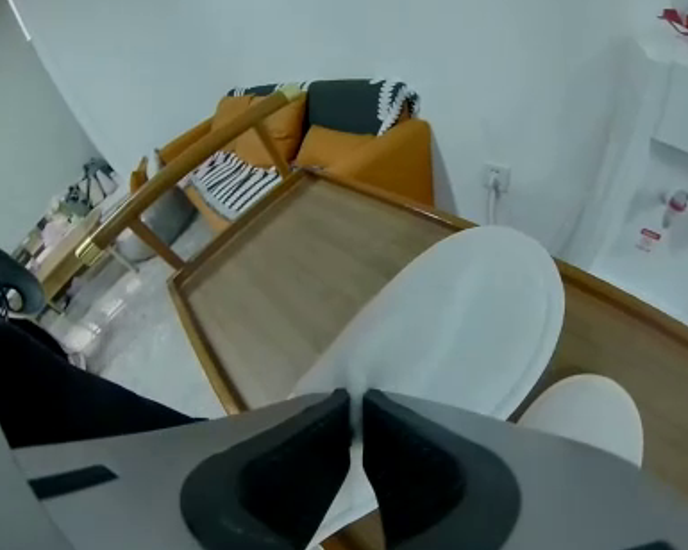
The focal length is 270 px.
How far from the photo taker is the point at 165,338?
1.394 m

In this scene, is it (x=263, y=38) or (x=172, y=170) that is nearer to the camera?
(x=172, y=170)

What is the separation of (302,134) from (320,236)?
0.962 metres

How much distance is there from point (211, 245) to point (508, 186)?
2.653 feet

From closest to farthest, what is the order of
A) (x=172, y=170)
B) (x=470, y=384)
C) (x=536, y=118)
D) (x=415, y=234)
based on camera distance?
(x=470, y=384)
(x=415, y=234)
(x=172, y=170)
(x=536, y=118)

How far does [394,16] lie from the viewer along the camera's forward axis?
0.575 meters

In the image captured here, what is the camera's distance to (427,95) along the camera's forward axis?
70.6 cm

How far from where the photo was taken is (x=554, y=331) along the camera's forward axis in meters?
0.132

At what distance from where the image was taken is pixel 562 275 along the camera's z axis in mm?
205

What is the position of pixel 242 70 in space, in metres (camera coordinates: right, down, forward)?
(-0.630, -1.227, 1.330)

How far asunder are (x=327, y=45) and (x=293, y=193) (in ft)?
2.706

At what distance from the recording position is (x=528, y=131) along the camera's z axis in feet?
1.818

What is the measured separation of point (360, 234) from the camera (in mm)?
325

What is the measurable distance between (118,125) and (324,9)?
7.683ft

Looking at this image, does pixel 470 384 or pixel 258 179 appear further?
pixel 258 179

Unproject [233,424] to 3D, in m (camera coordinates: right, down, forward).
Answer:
(-0.036, 0.049, 0.079)

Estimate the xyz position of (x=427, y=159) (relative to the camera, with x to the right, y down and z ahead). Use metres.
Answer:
(0.291, -0.401, 0.862)

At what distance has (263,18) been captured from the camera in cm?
90.9

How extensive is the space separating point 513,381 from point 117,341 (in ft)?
7.211

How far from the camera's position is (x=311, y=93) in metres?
0.992

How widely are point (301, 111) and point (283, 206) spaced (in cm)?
86.7

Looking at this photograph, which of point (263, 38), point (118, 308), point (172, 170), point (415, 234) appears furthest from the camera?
point (118, 308)

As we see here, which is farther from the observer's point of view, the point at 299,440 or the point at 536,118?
the point at 536,118
